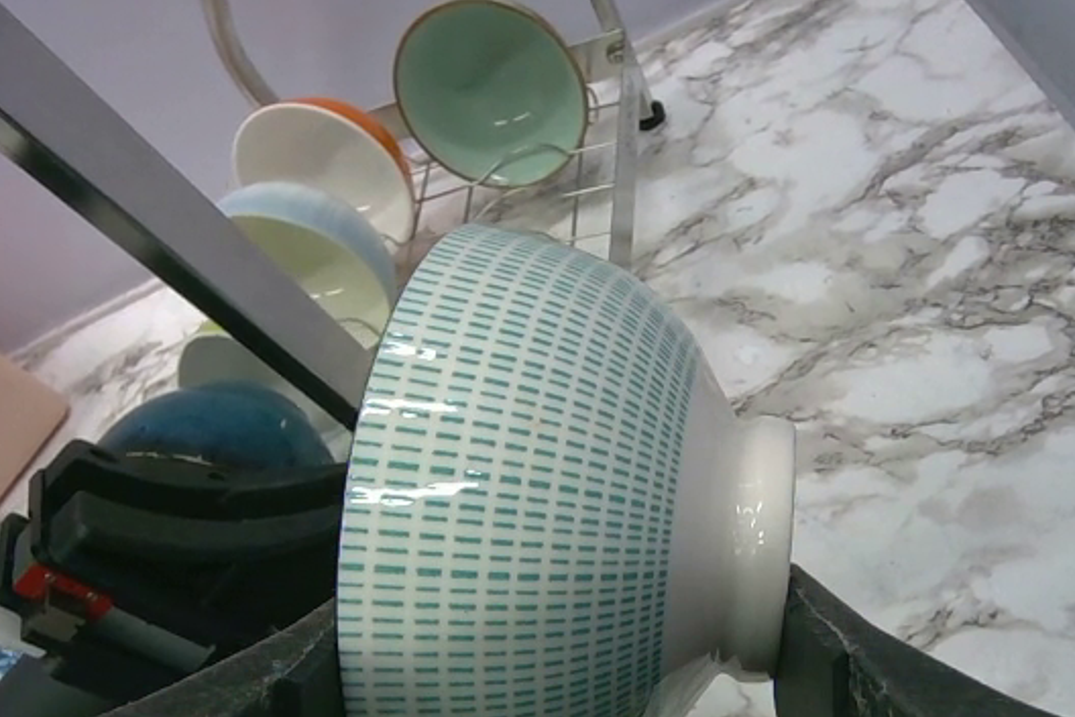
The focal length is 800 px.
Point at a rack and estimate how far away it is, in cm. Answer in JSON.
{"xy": [585, 206], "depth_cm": 53.4}
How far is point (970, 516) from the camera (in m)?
0.368
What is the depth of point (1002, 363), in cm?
39.7
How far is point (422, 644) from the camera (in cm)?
10.1
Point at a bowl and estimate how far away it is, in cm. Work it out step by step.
Location: (489, 86)
Endpoints: (429, 154), (552, 30)
Apparent size = √((552 − 429)² + (154 − 30)²) = 175 px
True size ≈ 10.5 cm
Depth = focal length × true size ÷ apparent size = 800 × 10.5 ÷ 175 = 48.0 cm
